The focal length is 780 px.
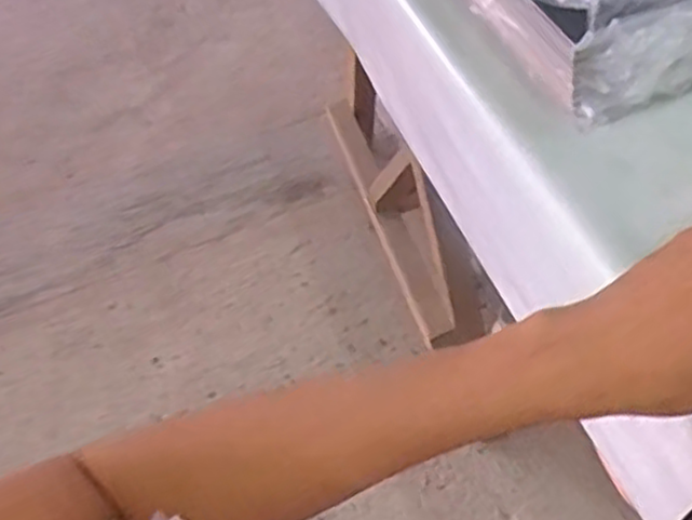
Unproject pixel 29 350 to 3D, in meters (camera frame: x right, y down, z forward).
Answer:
(-0.531, 0.149, 1.432)

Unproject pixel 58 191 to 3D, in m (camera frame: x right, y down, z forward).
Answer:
(-0.560, -0.139, 1.621)

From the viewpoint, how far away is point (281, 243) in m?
1.511

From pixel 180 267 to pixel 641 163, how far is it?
1.078m

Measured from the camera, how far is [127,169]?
5.400 feet

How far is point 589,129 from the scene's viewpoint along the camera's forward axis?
0.572 m

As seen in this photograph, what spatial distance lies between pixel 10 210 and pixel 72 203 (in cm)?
11.4

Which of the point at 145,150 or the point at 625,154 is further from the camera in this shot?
the point at 145,150

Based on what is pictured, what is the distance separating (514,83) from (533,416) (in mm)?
379

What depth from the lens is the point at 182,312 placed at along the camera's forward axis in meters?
1.456

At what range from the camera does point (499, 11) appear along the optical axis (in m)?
0.613

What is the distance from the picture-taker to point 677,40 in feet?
1.694

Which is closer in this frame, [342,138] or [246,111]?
[342,138]

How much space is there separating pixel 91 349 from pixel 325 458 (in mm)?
1189

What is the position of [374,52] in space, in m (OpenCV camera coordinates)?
(0.033, -0.246, 0.908)

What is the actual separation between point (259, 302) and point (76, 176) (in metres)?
0.485

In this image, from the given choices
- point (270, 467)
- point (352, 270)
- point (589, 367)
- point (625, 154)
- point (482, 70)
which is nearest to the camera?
point (589, 367)

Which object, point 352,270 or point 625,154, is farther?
point 352,270

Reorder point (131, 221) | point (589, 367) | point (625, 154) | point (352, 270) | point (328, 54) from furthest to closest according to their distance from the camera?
1. point (328, 54)
2. point (131, 221)
3. point (352, 270)
4. point (625, 154)
5. point (589, 367)

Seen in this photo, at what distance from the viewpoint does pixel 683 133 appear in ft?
1.826

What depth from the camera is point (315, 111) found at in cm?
167.0

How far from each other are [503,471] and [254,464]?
0.984 metres

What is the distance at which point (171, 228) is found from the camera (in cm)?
154.8
